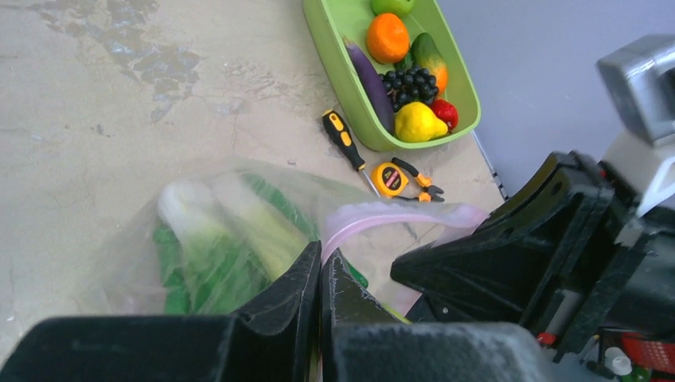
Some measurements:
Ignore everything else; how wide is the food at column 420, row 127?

83 mm

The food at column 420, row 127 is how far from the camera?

557 mm

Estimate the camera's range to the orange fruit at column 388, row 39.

590 mm

